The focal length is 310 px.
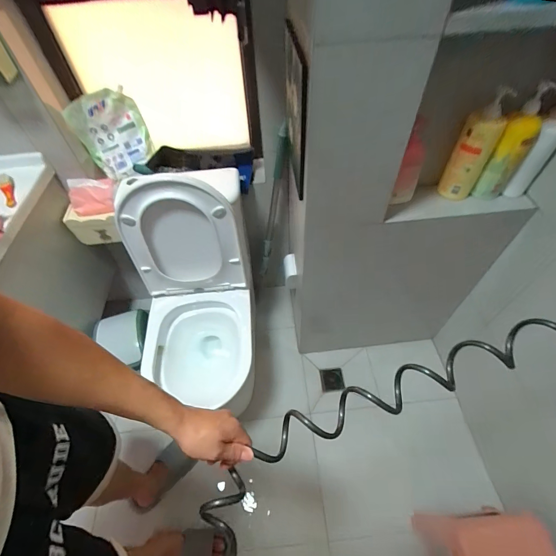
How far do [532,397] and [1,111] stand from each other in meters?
1.842

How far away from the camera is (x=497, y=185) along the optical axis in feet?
2.881

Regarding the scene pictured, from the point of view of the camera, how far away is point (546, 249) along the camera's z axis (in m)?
0.892

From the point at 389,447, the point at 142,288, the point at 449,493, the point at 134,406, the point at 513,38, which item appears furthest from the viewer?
the point at 142,288

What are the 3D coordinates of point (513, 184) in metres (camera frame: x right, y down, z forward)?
(0.672, -0.266, 0.877)

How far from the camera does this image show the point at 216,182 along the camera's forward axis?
1.020m

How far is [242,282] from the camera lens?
1.126 metres

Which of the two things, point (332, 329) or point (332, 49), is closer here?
point (332, 49)

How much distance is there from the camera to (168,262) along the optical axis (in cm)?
101.3

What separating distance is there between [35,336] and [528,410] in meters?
1.342

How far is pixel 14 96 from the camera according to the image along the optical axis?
0.850 m

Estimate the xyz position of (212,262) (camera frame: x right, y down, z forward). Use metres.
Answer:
(-0.220, -0.053, 1.027)

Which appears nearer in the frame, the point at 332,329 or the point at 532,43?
the point at 532,43

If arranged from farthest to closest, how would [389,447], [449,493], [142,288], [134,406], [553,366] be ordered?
[142,288], [389,447], [449,493], [553,366], [134,406]

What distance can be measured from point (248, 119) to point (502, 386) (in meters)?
1.260

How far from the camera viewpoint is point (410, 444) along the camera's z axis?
1.191m

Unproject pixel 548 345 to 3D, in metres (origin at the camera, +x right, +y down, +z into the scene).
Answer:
(0.848, 0.210, 0.962)

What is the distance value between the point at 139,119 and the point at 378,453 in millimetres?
1503

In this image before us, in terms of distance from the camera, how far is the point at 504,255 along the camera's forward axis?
40.47 inches

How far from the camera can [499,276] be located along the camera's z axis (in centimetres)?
106.1

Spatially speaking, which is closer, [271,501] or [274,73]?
[274,73]

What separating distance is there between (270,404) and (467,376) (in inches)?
31.51

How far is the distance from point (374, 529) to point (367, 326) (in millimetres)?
687
